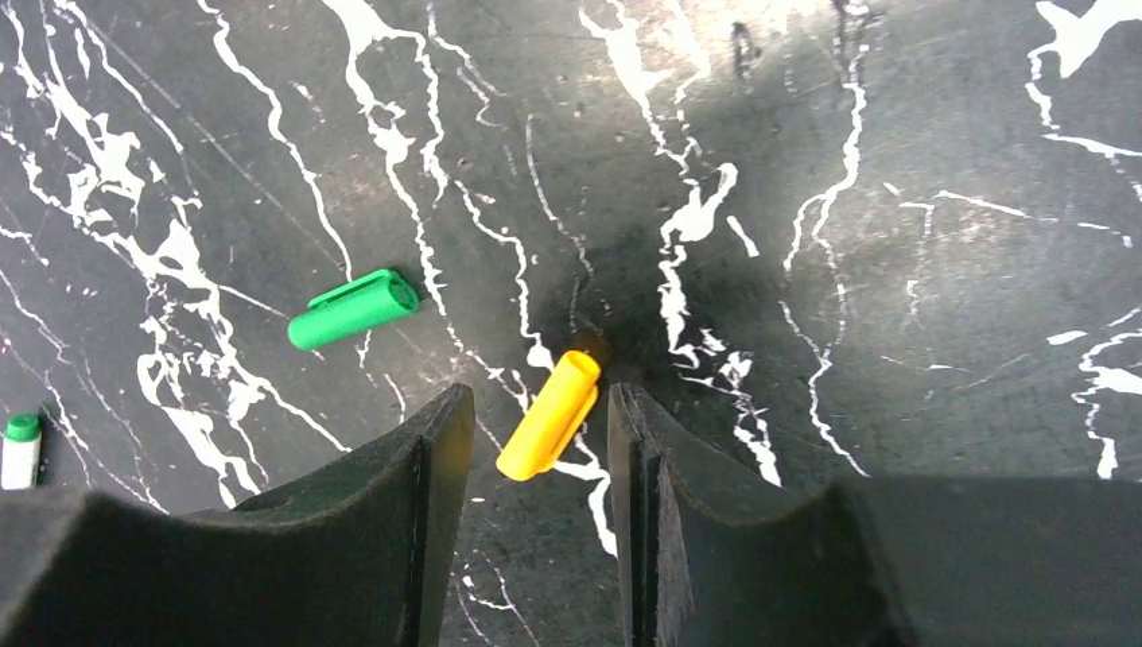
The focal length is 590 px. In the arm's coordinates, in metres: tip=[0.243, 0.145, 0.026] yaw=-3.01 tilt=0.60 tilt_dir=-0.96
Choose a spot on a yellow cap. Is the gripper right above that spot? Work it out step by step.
Yellow cap: at (568, 394)
Going straight down, the gripper lands at: (547, 385)
Offset right in the picture ≈ 0.007 m
Offset up in the picture ≈ -0.002 m
Picture right, in the arm's axes = (cos(yaw), sin(yaw)) = (cos(-3.01), sin(-3.01)) = (-0.991, -0.131)
Picture up, in the arm's axes = (-sin(yaw), cos(yaw)) = (0.131, -0.991)
Move = offset right · picture right + offset up · picture up = 0.007 · (-0.991, -0.131) + (-0.002) · (0.131, -0.991) = (-0.007, 0.001) m
Target = tip + move = (0.243, 0.145) + (-0.007, 0.001) = (0.236, 0.146) m
Distance to move = √((-0.007)² + 0.001²) = 0.007 m
Lined up (within 0.02 m)? 0.007 < 0.02, so yes
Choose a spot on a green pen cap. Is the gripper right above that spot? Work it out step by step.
Green pen cap: at (375, 299)
Going straight down, the gripper lands at: (547, 385)
Offset right in the picture ≈ -0.048 m
Offset up in the picture ≈ 0.020 m
Picture right, in the arm's axes = (cos(yaw), sin(yaw)) = (cos(-3.01), sin(-3.01)) = (-0.991, -0.131)
Picture up, in the arm's axes = (-sin(yaw), cos(yaw)) = (0.131, -0.991)
Move = offset right · picture right + offset up · picture up = -0.048 · (-0.991, -0.131) + 0.020 · (0.131, -0.991) = (0.050, -0.014) m
Target = tip + move = (0.243, 0.145) + (0.050, -0.014) = (0.293, 0.131) m
Distance to move = √(0.050² + (-0.014)²) = 0.052 m
Lined up (within 0.02 m)? 0.052 ≥ 0.02, so no
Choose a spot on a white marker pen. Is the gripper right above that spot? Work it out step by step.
White marker pen: at (22, 432)
Going straight down, the gripper lands at: (547, 385)
Offset right in the picture ≈ -0.216 m
Offset up in the picture ≈ -0.048 m
Picture right, in the arm's axes = (cos(yaw), sin(yaw)) = (cos(-3.01), sin(-3.01)) = (-0.991, -0.131)
Picture up, in the arm's axes = (-sin(yaw), cos(yaw)) = (0.131, -0.991)
Move = offset right · picture right + offset up · picture up = -0.216 · (-0.991, -0.131) + (-0.048) · (0.131, -0.991) = (0.208, 0.076) m
Target = tip + move = (0.243, 0.145) + (0.208, 0.076) = (0.451, 0.221) m
Distance to move = √(0.208² + 0.076²) = 0.221 m
Lined up (within 0.02 m)? 0.221 ≥ 0.02, so no
